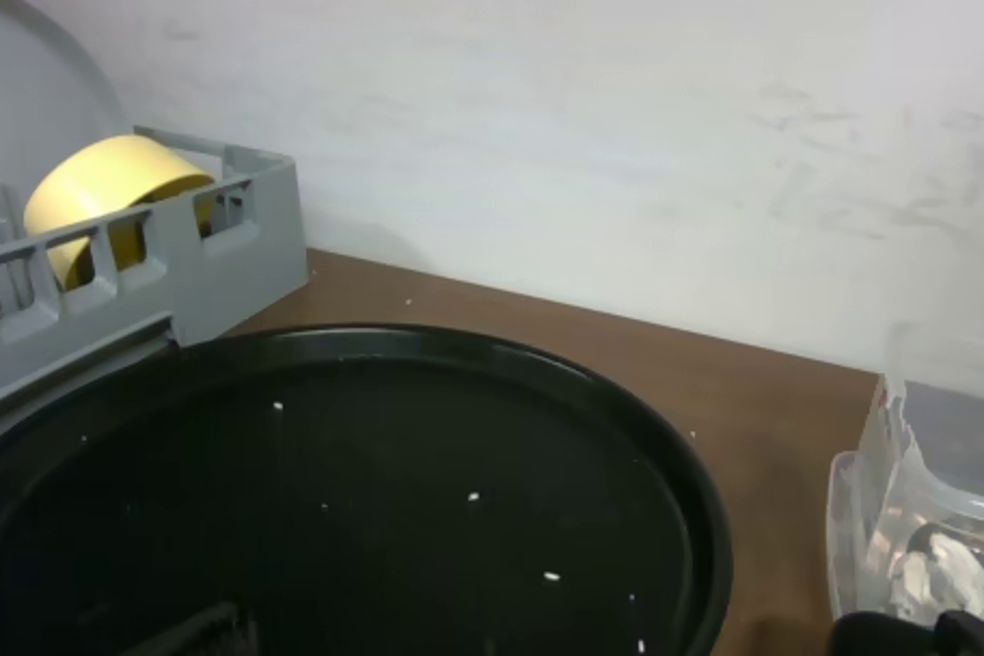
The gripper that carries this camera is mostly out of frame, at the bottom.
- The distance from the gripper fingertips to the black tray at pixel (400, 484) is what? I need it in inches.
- 12.1 inches
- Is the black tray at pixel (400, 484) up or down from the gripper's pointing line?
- down
